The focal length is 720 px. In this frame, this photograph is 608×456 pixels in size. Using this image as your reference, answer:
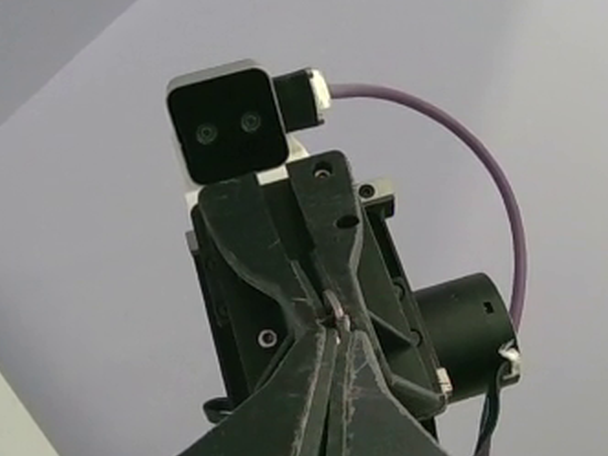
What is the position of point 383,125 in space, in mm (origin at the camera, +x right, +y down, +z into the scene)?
(97, -122, 865)

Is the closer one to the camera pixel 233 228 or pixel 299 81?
pixel 233 228

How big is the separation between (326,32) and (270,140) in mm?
632

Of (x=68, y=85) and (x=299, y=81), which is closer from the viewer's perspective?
(x=299, y=81)

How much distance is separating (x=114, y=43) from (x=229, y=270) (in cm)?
77.9

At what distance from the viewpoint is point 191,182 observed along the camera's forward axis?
0.29 m

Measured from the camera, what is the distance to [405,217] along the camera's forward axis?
85.0 cm

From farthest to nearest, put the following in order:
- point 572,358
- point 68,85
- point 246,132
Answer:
point 68,85 → point 572,358 → point 246,132

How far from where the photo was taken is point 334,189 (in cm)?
25.1

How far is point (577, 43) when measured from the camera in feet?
2.70

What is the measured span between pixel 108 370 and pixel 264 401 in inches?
34.24

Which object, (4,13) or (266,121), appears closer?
(266,121)

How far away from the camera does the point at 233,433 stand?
0.09m

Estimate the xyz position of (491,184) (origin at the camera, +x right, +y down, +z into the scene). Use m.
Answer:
(0.219, -0.051, 0.829)

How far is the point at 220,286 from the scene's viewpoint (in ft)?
0.82

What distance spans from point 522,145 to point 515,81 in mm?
76

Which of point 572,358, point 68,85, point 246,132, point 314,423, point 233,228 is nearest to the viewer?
point 314,423

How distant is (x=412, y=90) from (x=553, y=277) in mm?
276

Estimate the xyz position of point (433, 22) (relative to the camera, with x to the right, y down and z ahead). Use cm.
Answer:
(15.5, -24.5, 86.1)

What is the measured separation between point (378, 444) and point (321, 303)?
107 mm

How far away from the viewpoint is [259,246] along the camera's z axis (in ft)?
0.76

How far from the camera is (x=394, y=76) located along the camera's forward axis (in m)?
0.87

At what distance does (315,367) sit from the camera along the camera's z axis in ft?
0.38
